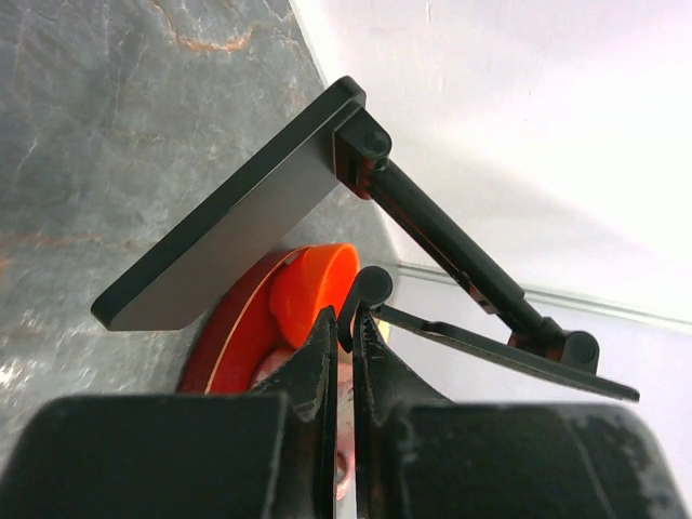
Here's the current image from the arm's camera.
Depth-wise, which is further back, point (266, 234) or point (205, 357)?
Point (205, 357)
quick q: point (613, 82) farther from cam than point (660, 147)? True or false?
False
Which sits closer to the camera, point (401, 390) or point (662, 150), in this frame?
Point (401, 390)
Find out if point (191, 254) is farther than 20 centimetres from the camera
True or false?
False
